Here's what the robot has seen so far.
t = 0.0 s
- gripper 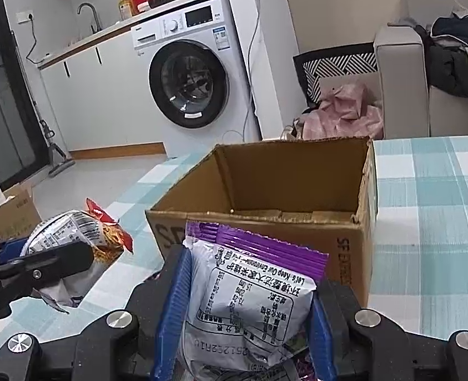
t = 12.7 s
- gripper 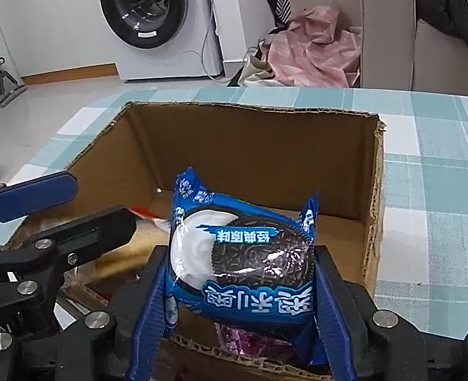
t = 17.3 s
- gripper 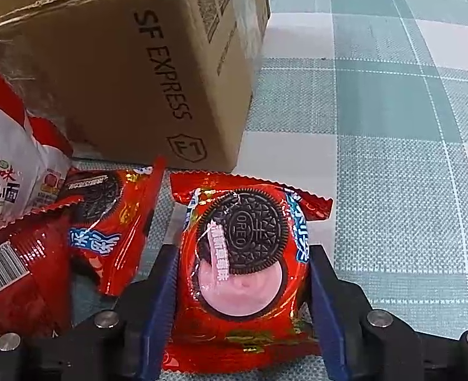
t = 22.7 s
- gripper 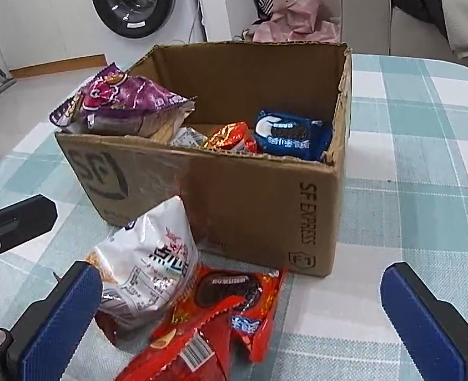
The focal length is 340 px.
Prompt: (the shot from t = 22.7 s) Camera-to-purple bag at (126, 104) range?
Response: 24.2 cm.

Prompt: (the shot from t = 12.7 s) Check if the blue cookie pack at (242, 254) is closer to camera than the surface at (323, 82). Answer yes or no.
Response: Yes.

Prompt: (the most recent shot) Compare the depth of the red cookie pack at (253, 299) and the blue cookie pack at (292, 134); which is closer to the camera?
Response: The red cookie pack.

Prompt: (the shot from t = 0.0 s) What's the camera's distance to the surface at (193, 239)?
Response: 11.3 cm.

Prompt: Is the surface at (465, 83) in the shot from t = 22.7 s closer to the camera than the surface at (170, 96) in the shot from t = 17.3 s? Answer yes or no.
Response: No.

